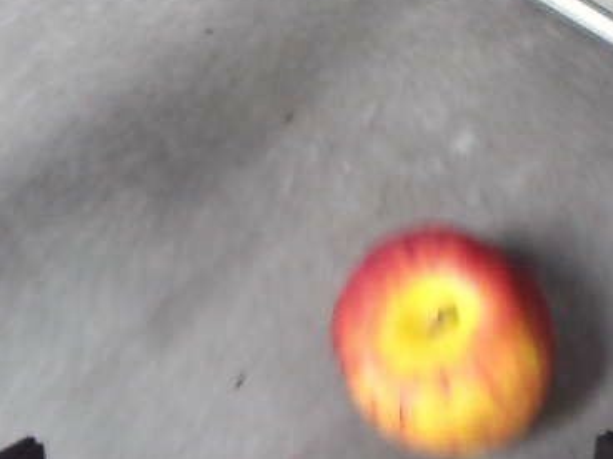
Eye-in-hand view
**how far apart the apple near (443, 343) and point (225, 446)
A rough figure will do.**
Somewhere around 120 millimeters.

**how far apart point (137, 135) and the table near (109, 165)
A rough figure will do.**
Somewhere around 21 millimeters.

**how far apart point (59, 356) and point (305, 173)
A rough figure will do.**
Somewhere around 143 millimeters.

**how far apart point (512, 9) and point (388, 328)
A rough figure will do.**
Somewhere around 174 millimeters.

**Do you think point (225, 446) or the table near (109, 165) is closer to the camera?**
Point (225, 446), I think.

